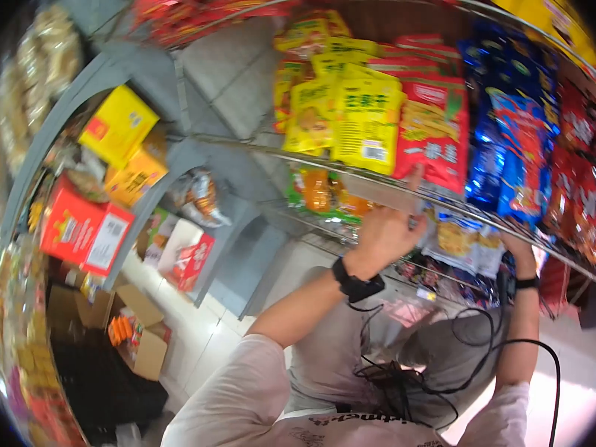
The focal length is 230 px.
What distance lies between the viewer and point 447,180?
314mm

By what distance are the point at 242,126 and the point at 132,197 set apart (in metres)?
0.309

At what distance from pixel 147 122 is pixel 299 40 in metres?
0.398

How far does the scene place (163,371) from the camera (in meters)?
1.078

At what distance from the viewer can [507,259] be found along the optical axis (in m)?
0.486

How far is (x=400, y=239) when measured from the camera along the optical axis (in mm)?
330

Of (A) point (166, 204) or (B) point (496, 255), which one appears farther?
(A) point (166, 204)

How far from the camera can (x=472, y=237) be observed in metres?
0.391

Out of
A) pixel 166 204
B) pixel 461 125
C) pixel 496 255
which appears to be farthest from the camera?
pixel 166 204

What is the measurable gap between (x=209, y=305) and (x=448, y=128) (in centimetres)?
130.0

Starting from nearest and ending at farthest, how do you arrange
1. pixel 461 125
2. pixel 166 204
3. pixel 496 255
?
1. pixel 461 125
2. pixel 496 255
3. pixel 166 204

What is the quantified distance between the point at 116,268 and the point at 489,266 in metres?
0.908

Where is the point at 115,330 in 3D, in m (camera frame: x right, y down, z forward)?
(-1.070, 0.622, 0.912)

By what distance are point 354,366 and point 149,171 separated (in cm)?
61.8

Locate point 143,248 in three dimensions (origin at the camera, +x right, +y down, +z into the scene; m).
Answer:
(-0.549, 0.087, 0.674)

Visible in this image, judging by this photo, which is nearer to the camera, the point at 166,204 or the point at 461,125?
the point at 461,125

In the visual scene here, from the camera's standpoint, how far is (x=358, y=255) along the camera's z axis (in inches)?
13.75

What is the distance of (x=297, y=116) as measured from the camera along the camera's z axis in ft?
1.461

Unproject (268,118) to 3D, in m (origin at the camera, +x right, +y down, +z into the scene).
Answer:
(-0.073, -0.263, 0.530)

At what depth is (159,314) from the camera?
116.3 centimetres

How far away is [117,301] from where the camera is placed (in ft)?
3.523

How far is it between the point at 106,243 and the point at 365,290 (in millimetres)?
517
